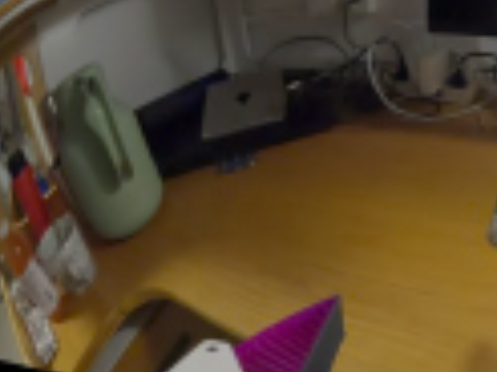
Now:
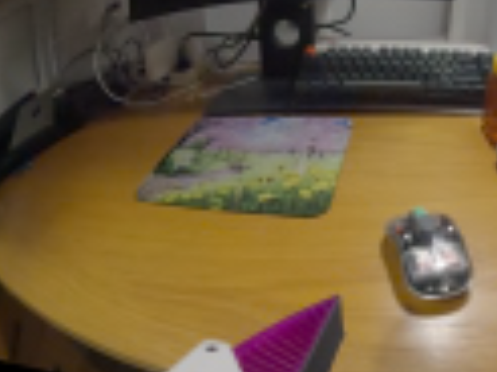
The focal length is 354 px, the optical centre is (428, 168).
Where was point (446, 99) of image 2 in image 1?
out of view
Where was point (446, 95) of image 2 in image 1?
out of view
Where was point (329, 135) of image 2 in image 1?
out of view
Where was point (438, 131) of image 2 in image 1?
out of view
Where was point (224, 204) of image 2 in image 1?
out of view
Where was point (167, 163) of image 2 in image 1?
out of view
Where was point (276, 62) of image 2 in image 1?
out of view
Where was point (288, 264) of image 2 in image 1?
out of view
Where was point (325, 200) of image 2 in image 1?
out of view
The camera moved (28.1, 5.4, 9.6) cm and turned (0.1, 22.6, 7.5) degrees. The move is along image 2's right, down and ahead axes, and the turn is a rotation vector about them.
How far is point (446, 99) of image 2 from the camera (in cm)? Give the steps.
Same point in image 1: out of view, so can't triangulate
Estimated depth: about 54.2 cm
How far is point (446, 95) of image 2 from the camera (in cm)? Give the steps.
Same point in image 1: out of view, so can't triangulate
Estimated depth: about 53.2 cm
